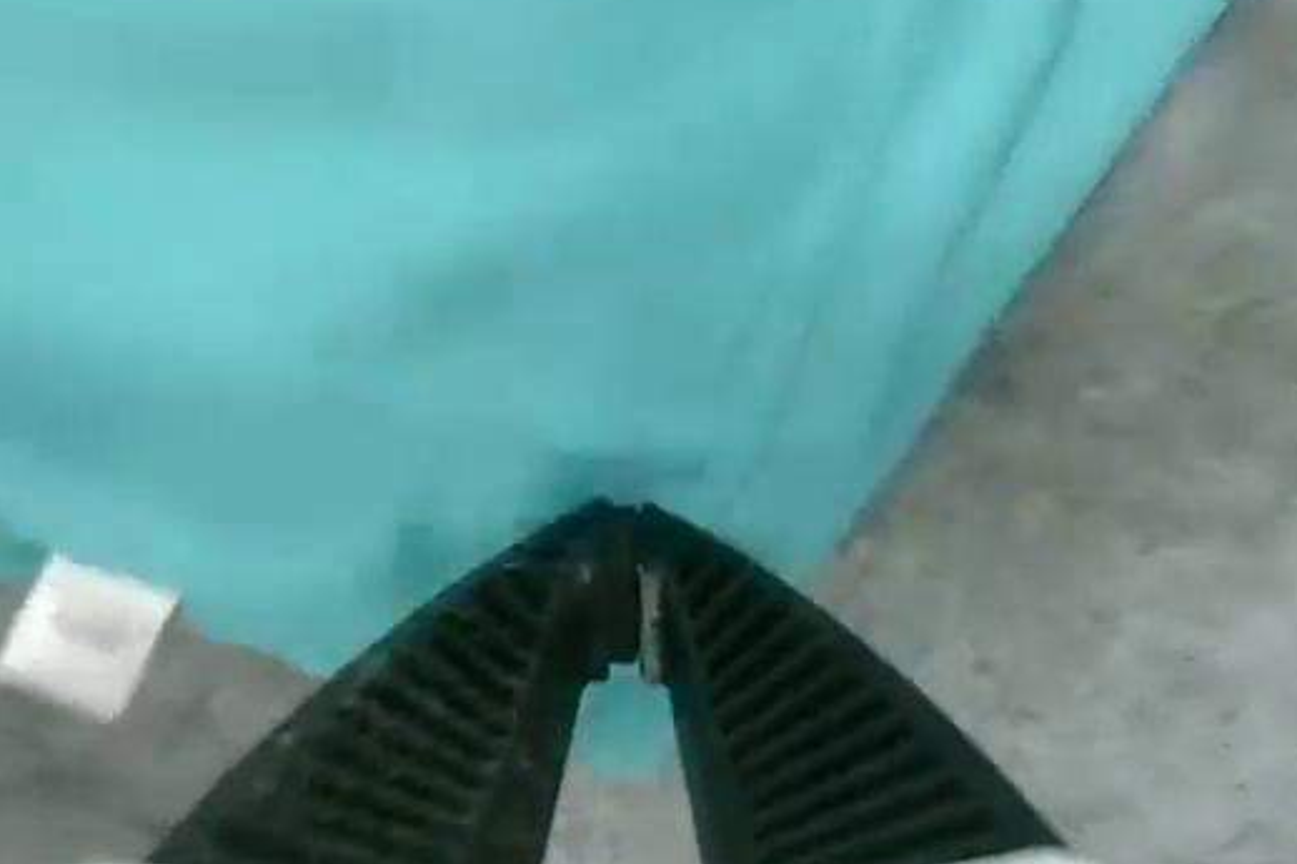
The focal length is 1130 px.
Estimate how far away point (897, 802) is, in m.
0.088
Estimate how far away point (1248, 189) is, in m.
0.121
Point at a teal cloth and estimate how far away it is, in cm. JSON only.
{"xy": [539, 179], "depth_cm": 12.2}
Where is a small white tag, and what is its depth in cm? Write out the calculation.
Position in the image: (83, 632)
Endpoints: (21, 608), (145, 666)
Span in pixels = sqrt((145 - 21)**2 + (666 - 608)**2) = 137 px
Physical span ~ 1.8 cm
Distance = focal length * physical span / span in pixels = 1130 * 1.8 / 137 = 14.8 cm
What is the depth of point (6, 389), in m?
0.136
